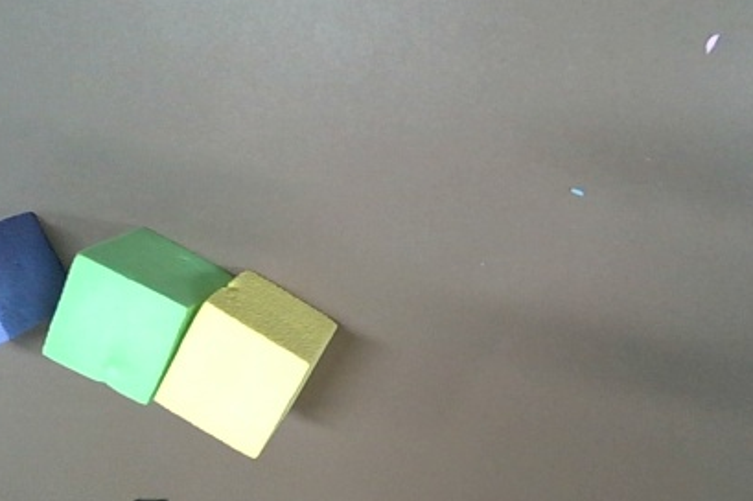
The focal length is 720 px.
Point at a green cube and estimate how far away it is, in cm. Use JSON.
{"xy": [137, 288], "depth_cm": 34.0}
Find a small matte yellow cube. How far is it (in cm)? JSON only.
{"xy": [256, 339], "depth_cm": 34.0}
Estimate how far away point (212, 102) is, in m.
0.37
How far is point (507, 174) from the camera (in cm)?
36.0
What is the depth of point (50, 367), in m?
0.43
